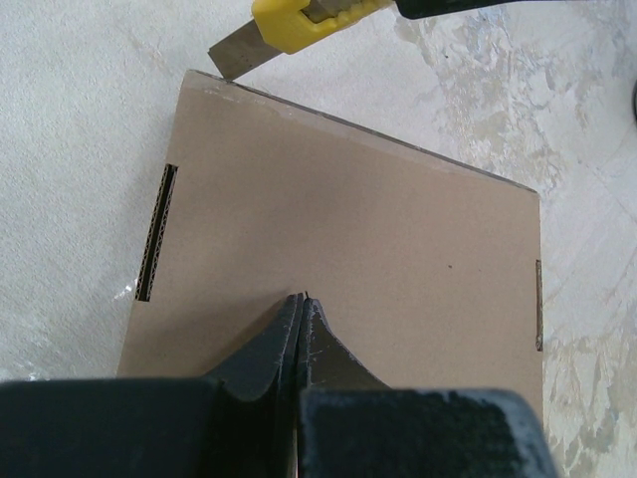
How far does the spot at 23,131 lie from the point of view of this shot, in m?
I'd say 0.153 m.
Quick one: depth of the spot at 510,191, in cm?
About 21.7 cm.
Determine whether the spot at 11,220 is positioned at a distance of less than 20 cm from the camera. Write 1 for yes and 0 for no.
1
